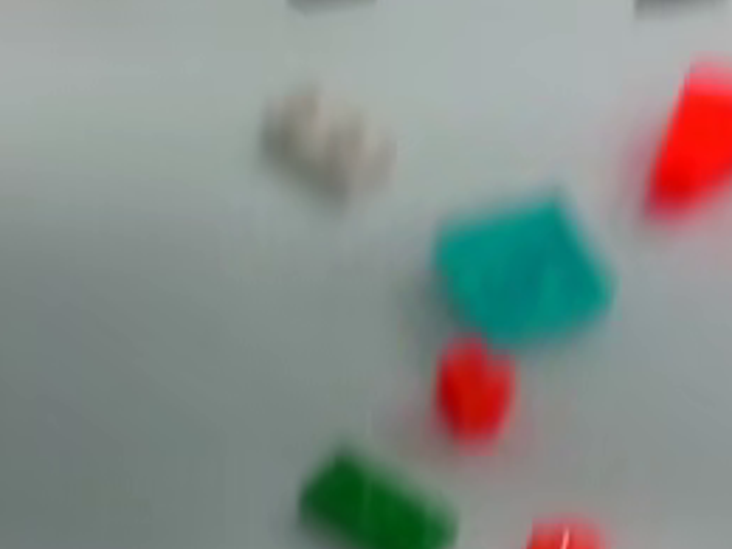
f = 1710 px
Prompt: camera to pixel (587, 519) distance pls
Give it in cm. Tell me briefly.
Response: 35.5 cm from the camera.

Prompt: Distance, pixel (601, 251) to pixel (235, 116), in cm? Tell me briefly.
Response: About 9.6 cm.

Prompt: depth of pixel (671, 536)
Give it in cm. Tell me briefly.
Response: Roughly 35.2 cm.

